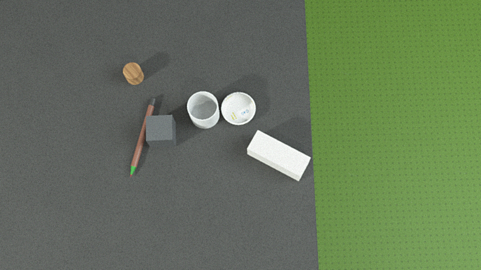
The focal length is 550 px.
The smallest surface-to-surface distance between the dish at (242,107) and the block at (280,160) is 1.0in.
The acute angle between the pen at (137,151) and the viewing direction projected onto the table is 18°.
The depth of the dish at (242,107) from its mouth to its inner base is 0.4in.
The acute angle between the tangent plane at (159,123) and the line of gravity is 90°.
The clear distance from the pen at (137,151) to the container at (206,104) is 2.4in.
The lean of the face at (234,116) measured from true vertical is 89°.
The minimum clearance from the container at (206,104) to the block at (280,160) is 2.7in.
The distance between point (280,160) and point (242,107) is 4.7in.
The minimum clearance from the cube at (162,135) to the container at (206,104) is 1.0in.
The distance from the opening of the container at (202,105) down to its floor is 1.6in.
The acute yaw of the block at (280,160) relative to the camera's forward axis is 56°.
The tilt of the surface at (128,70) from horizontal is 0°.
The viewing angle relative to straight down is 16°.
